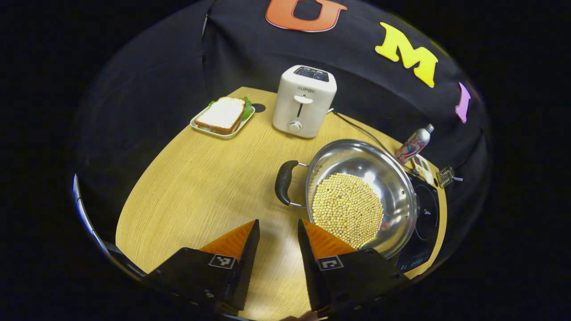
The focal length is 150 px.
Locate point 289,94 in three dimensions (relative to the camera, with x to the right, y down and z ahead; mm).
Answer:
(10, -153, 247)

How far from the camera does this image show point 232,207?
0.214 m

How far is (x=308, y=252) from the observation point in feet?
0.288

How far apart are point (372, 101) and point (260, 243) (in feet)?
2.170

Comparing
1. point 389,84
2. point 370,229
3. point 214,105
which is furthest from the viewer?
point 389,84

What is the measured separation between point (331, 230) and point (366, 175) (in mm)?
158

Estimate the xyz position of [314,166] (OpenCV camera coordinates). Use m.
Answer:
(0.047, 0.005, 0.215)

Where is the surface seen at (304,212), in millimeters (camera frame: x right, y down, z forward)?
(35, 95, 230)

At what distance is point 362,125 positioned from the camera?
446 millimetres

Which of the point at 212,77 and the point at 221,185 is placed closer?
the point at 221,185

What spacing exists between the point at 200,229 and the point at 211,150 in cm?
18.1

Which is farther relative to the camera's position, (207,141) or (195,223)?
(207,141)

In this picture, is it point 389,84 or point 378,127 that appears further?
point 378,127

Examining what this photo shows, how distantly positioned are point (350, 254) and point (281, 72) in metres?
0.623

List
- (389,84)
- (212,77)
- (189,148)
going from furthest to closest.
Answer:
(212,77) > (389,84) > (189,148)

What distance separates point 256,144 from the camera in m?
0.303

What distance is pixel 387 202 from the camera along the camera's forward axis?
24.6 cm

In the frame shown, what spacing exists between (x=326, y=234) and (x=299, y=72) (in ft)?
1.136

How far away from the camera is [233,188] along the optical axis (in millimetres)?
234

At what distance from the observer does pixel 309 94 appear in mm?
239

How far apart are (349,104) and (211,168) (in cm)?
57.7

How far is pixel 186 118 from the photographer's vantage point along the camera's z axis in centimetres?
49.6

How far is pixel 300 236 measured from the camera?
0.125 meters
